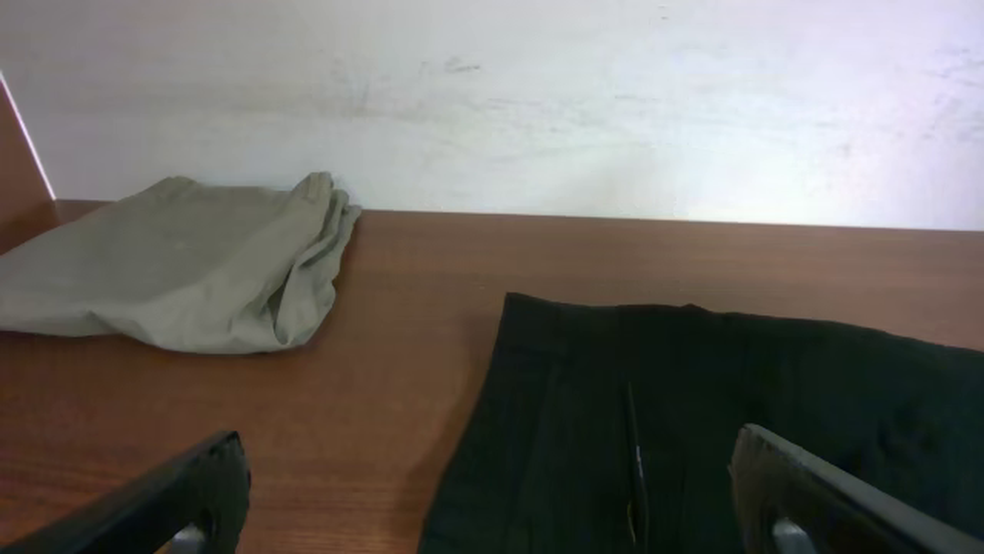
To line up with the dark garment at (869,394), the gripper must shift right.
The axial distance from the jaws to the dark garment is 21.0 cm.
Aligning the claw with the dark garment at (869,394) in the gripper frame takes 26.8 cm right and 15.7 cm down.
